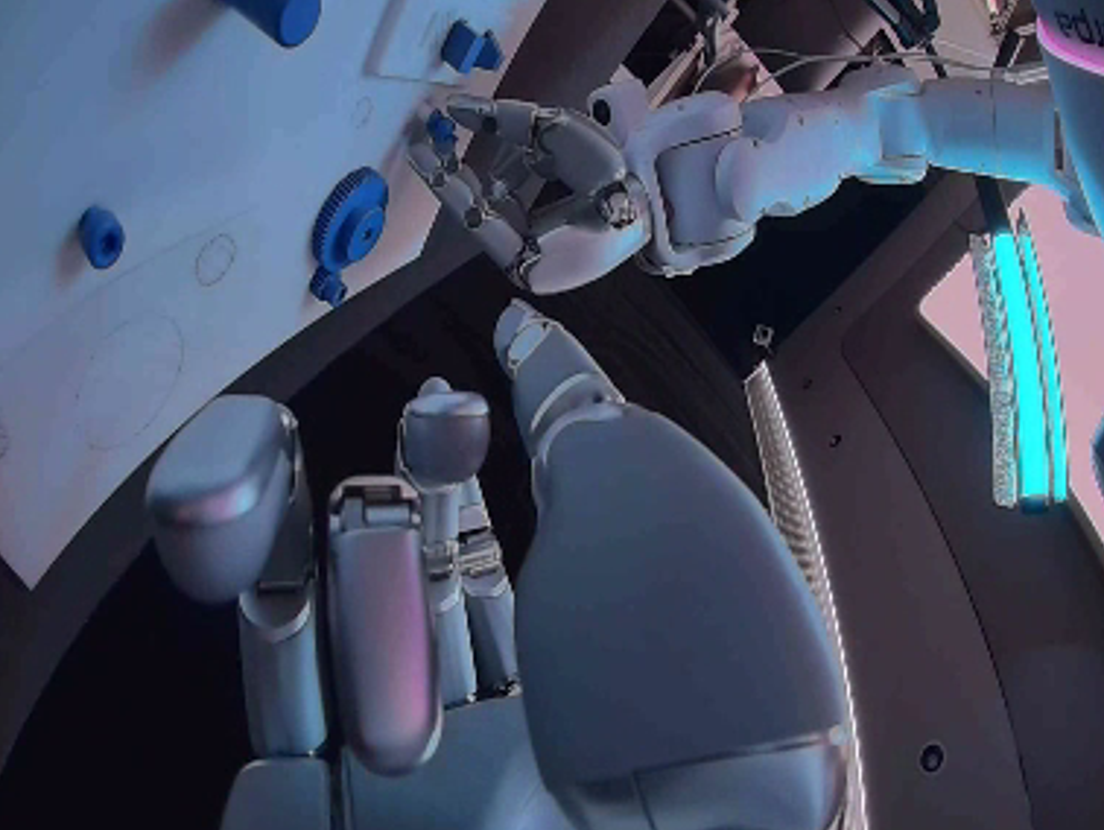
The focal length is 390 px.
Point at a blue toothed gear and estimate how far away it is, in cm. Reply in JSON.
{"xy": [349, 223], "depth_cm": 21.3}
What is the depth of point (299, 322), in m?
0.25
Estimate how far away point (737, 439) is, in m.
2.37
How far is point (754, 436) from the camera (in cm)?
273.3
